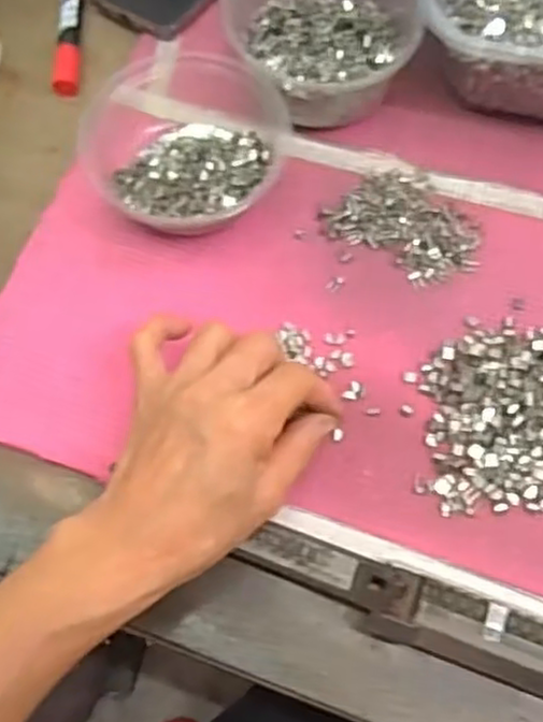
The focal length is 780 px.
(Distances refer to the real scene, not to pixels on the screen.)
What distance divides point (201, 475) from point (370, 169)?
22.5 cm

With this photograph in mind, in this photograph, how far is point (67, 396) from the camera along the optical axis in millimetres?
412

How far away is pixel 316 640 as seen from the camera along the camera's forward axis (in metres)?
0.37

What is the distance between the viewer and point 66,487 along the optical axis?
1.320 ft

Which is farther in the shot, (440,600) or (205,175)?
(205,175)

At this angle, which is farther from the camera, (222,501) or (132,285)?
(132,285)

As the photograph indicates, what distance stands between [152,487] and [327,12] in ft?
1.05

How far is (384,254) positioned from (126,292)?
147 mm

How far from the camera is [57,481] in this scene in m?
0.40

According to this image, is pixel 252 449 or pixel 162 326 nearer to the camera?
pixel 252 449

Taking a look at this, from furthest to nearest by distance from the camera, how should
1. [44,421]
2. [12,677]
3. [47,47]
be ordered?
1. [47,47]
2. [44,421]
3. [12,677]

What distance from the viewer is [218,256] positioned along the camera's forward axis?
44.2 cm

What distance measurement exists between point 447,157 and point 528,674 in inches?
11.28

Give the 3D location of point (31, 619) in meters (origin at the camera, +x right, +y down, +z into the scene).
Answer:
(-0.098, 0.105, 0.321)

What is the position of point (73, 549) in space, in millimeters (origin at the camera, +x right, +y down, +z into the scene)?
(-83, 79, 330)

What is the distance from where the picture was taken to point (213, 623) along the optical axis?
0.38 meters

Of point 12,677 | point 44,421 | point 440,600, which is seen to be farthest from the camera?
point 44,421

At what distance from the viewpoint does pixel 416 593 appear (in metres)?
0.36

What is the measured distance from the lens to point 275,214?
453 millimetres

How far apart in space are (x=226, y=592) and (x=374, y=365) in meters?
0.14

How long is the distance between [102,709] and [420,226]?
806 millimetres

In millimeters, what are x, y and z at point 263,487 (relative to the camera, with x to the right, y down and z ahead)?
(-3, 56, 349)

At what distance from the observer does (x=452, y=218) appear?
445 mm
